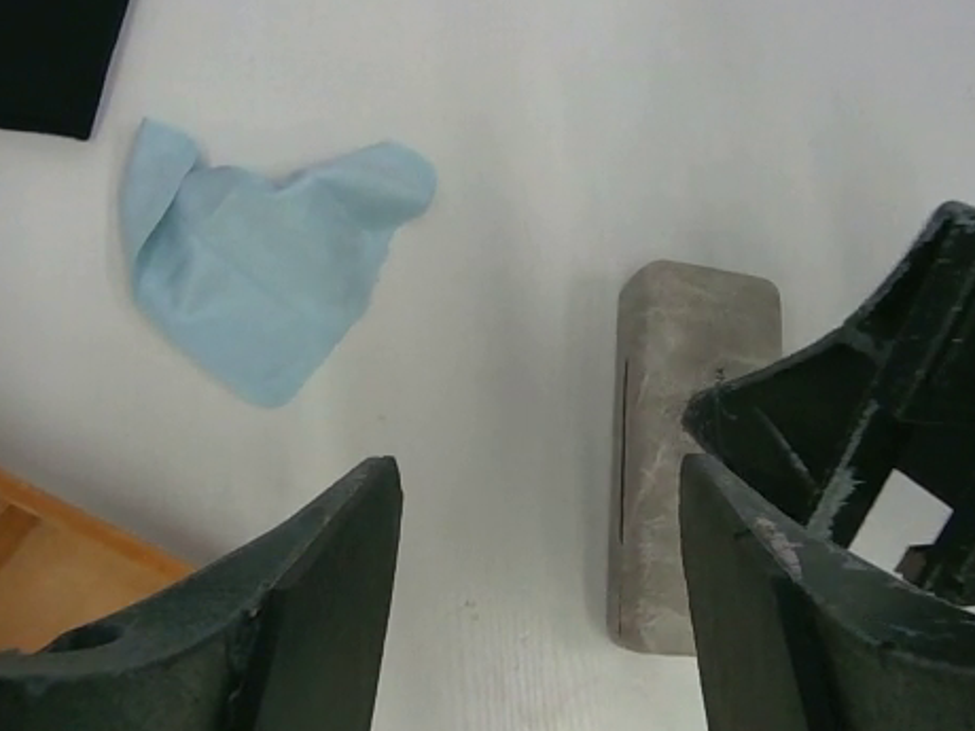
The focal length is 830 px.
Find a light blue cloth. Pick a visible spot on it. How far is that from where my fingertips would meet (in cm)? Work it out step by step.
Where the fingertips would meet: pixel (536, 474), depth ≈ 14.9 cm
Light blue cloth: pixel (251, 268), depth ≈ 32.2 cm
Forward = object depth − fingertip depth = 32.2 − 14.9 = 17.3 cm
Right of the fingertips ≈ -11.4 cm
Down from the fingertips ≈ -5.8 cm
Distance = √(forward² + right² + down²) = √(17.3² + (-11.4)² + (-5.8)²) = 21.5 cm
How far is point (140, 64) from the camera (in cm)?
33.9
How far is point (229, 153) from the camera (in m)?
0.340
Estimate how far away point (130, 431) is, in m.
0.303
